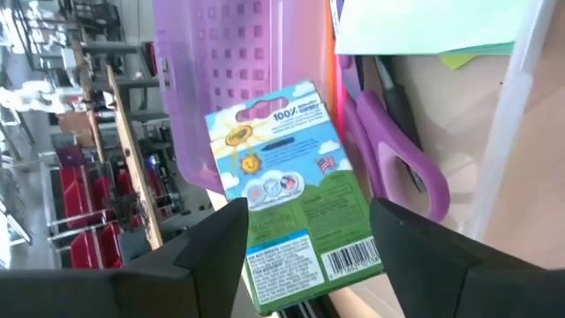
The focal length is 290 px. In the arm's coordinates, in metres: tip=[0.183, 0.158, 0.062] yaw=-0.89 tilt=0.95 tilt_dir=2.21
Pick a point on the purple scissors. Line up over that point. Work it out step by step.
Purple scissors: at (394, 156)
Spot straight below the gripper: (418, 172)
Gap right in the picture ≈ -0.006 m
Gap up in the picture ≈ 0.010 m
Picture right, in the arm's axes = (cos(yaw), sin(yaw)) = (cos(-0.89), sin(-0.89)) = (0.629, -0.777)
Picture up, in the arm's axes = (-sin(yaw), cos(yaw)) = (0.777, 0.629)
Move = gap right · picture right + gap up · picture up = -0.006 · (0.629, -0.777) + 0.010 · (0.777, 0.629) = (0.004, 0.011) m
Goal = tip + move = (0.183, 0.158) + (0.004, 0.011) = (0.187, 0.169) m
Length of the move = √(0.004² + 0.011²) = 0.012 m
Already lined up (within 0.02 m)? 0.012 < 0.02, so yes
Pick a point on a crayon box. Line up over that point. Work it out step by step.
Crayon box: at (291, 191)
Spot straight below the gripper: (418, 172)
Gap right in the picture ≈ -0.035 m
Gap up in the picture ≈ -0.008 m
Picture right, in the arm's axes = (cos(yaw), sin(yaw)) = (cos(-0.89), sin(-0.89)) = (0.629, -0.777)
Picture up, in the arm's axes = (-sin(yaw), cos(yaw)) = (0.777, 0.629)
Move = gap right · picture right + gap up · picture up = -0.035 · (0.629, -0.777) + (-0.008) · (0.777, 0.629) = (-0.028, 0.022) m
Goal = tip + move = (0.183, 0.158) + (-0.028, 0.022) = (0.155, 0.180) m
Length of the move = √((-0.028)² + 0.022²) = 0.036 m
Already lined up (within 0.02 m)? 0.036 ≥ 0.02, so no
